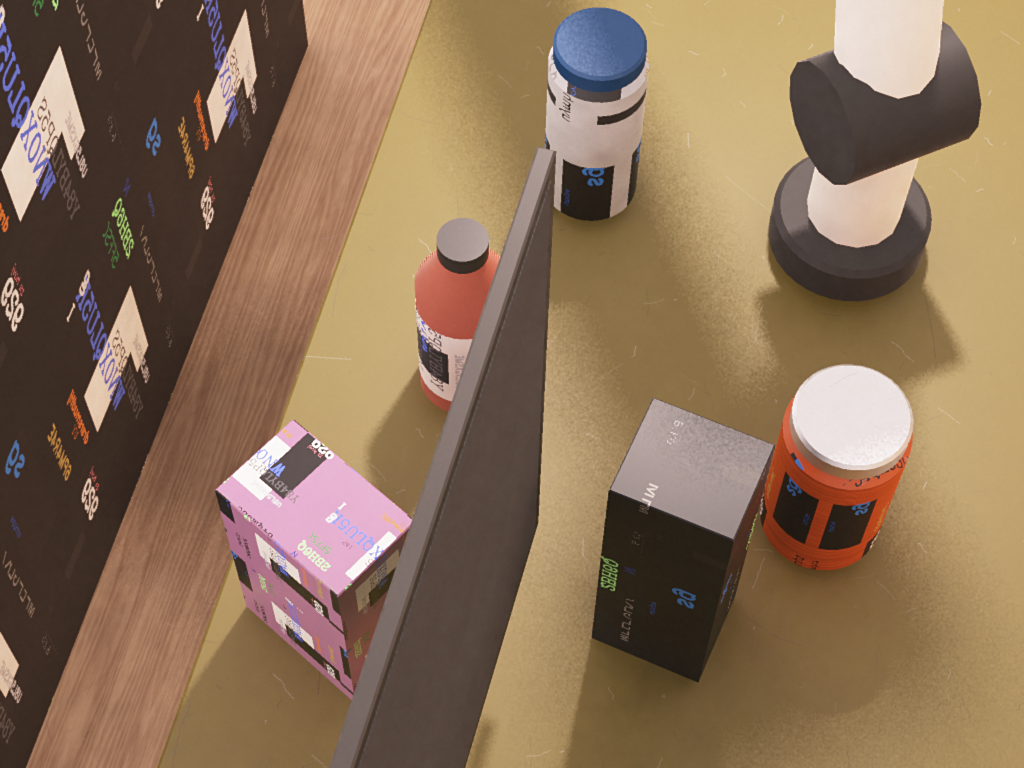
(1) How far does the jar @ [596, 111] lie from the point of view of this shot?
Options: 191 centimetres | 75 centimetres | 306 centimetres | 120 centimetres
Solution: 120 centimetres
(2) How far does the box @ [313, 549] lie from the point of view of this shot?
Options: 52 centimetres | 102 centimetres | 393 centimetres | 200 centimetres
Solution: 102 centimetres
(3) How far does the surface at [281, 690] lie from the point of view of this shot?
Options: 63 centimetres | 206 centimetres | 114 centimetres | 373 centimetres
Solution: 114 centimetres
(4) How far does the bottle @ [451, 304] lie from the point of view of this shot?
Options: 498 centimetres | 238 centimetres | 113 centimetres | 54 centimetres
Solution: 113 centimetres
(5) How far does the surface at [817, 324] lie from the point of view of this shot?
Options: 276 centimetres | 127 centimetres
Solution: 127 centimetres
